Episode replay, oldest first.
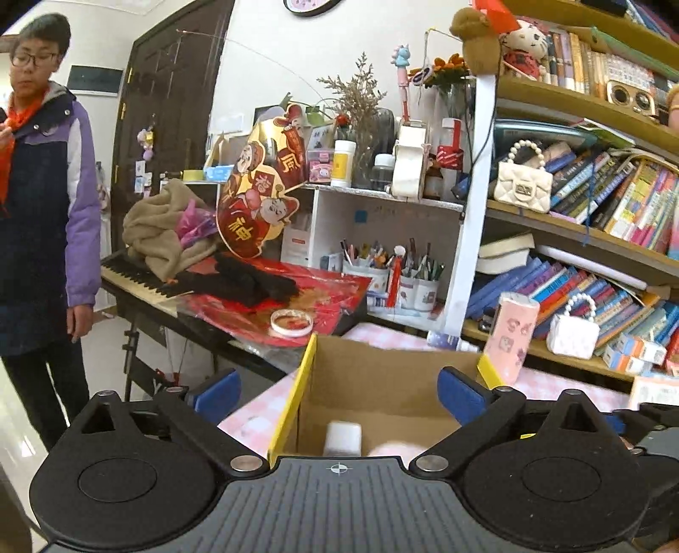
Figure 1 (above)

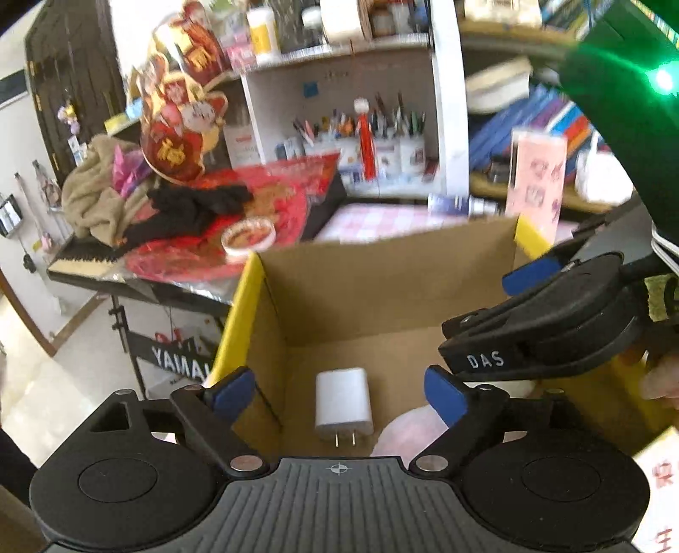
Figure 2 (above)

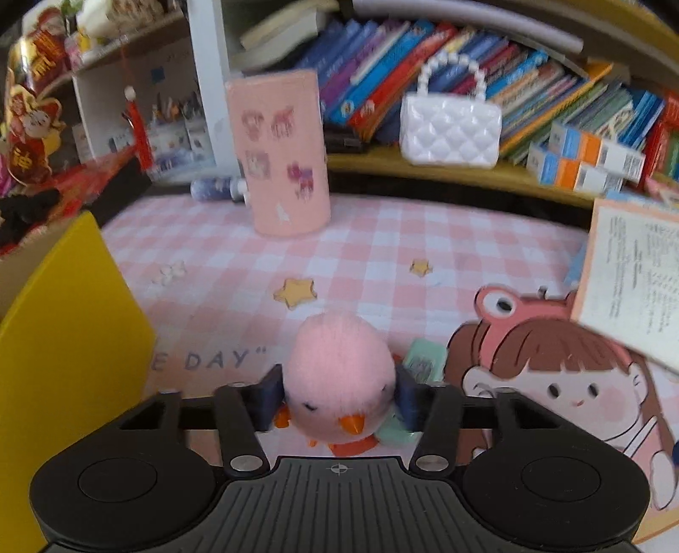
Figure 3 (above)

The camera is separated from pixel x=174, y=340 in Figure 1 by 1282 mm.
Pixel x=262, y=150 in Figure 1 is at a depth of 738 mm.
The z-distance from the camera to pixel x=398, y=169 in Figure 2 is 654 mm.
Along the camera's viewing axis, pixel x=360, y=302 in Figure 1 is 710 mm out.
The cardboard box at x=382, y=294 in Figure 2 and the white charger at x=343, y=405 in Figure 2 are 106 mm apart.
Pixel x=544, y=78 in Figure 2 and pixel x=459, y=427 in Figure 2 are 604 mm apart.
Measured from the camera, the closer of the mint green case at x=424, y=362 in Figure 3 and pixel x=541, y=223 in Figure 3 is the mint green case at x=424, y=362 in Figure 3.
